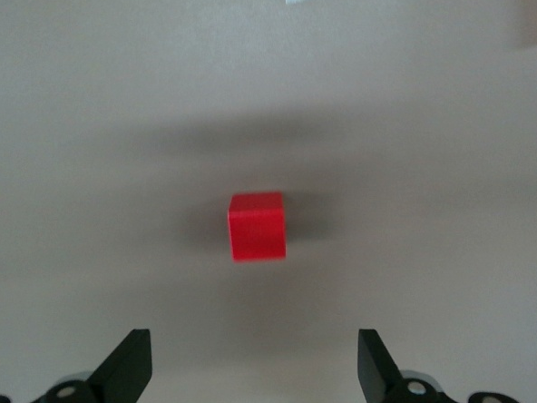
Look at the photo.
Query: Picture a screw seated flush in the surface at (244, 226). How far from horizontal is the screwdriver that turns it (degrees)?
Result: 87
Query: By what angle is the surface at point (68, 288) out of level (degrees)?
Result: 0
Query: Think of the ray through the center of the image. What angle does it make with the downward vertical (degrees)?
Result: 20
